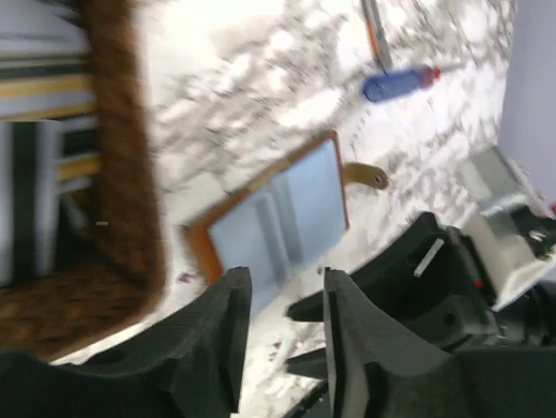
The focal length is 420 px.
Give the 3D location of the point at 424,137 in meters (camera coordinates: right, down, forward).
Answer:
(0.172, -0.083, 0.484)

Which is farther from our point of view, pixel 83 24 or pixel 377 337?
pixel 83 24

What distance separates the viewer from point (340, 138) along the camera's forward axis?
1.214ft

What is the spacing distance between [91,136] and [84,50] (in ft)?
0.119

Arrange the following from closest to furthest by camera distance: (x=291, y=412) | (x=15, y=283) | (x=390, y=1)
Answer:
(x=15, y=283), (x=390, y=1), (x=291, y=412)

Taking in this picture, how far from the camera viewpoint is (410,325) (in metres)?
0.234

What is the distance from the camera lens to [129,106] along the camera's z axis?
0.527ft

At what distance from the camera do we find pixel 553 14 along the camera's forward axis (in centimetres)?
56.6

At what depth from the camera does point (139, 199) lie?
17.9cm

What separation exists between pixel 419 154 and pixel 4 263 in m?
0.417

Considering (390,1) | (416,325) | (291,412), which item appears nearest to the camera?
(416,325)

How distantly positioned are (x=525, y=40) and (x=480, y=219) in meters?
0.518

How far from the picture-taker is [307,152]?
1.101 ft

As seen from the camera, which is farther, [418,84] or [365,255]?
[365,255]

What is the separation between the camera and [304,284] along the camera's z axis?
38.7 centimetres

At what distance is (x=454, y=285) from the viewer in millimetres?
234

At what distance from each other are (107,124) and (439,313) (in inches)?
7.37

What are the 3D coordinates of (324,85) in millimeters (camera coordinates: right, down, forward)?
(37, -99, 337)

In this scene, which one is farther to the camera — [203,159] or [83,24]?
[203,159]

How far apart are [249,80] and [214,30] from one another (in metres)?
0.039

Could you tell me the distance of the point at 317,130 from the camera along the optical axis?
1.134 feet

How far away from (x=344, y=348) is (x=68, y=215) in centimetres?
16.9

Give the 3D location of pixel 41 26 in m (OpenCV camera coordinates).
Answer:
(-0.092, -0.071, 0.171)
